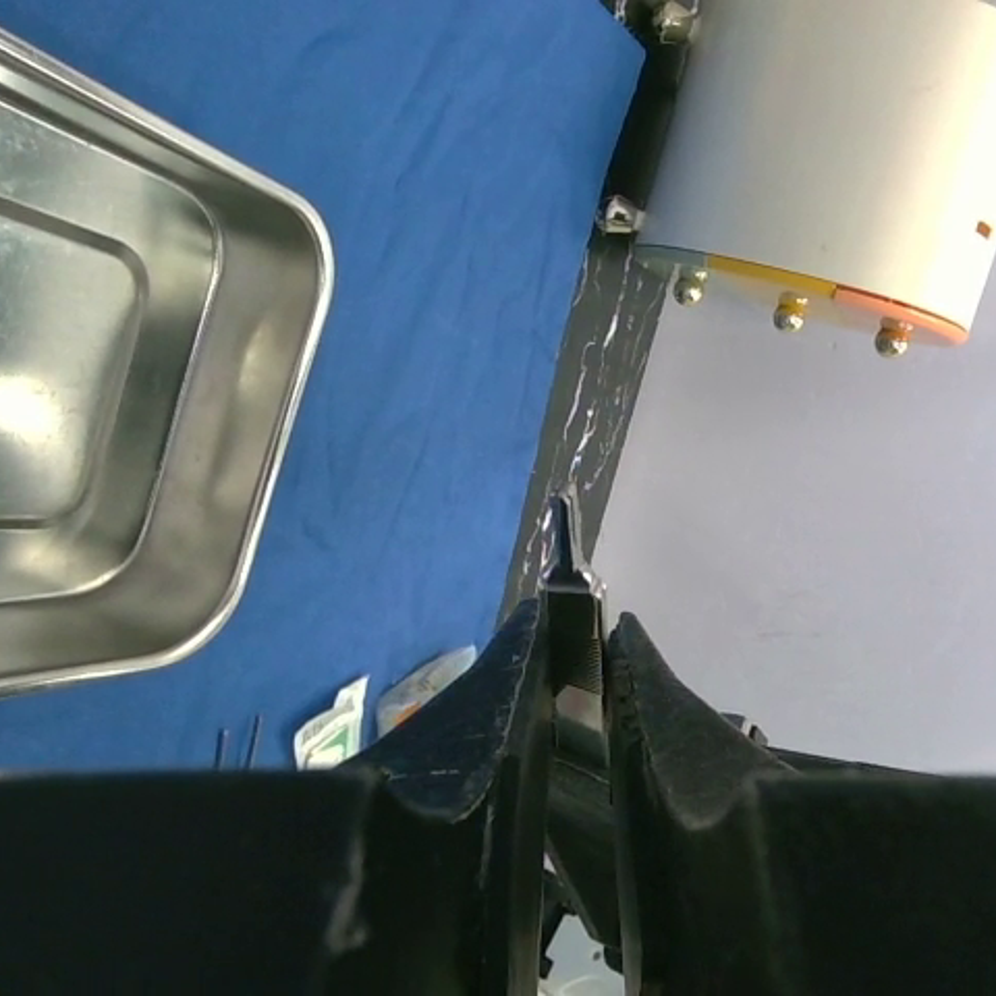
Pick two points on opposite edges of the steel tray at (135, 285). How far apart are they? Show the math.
Real size ≈ 16.3 cm
Edge pixels: (135, 106), (135, 669)
Size in the image = 669 - 106 = 563 px
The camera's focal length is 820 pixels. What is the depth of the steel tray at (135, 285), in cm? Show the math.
Distance from the camera = focal length × real size / size in the image = 820 × 16.3 / 563 = 23.7 cm
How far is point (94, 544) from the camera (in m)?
0.279
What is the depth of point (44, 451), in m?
0.252
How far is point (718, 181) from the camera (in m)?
0.490
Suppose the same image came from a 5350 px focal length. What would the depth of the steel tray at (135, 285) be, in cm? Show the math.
Distance from the camera = focal length × real size / size in the image = 5350 × 16.3 / 563 = 154.9 cm
